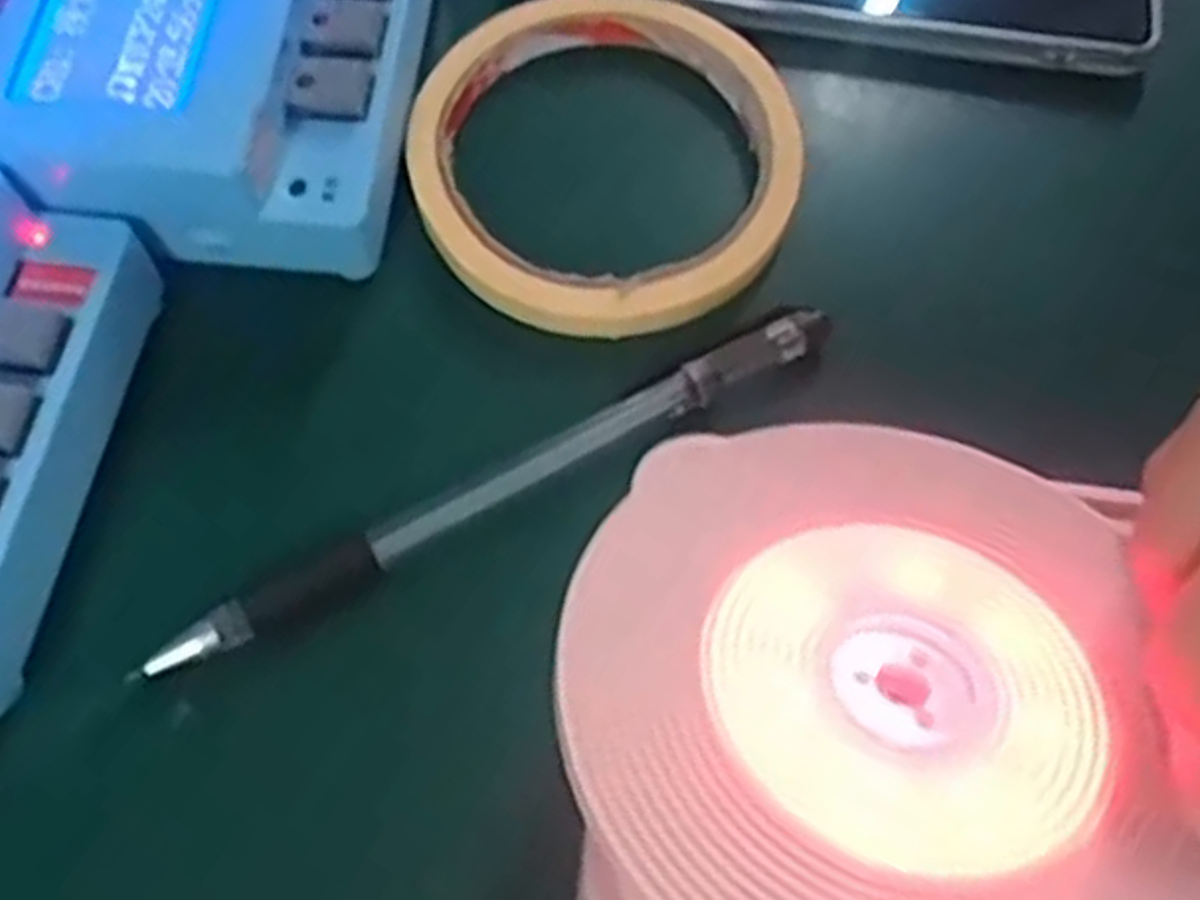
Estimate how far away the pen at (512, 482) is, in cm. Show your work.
Edge pixels: (137, 676), (825, 314)
True size across the line of sight ≈ 16.6 cm
Size in the image = sqrt((825 - 137)^2 + (676 - 314)^2) = 777 px
Focal length ≈ 1210 px
Distance from the camera = focal length * true size / size in the image = 1210 * 16.6 / 777 = 25.9 cm
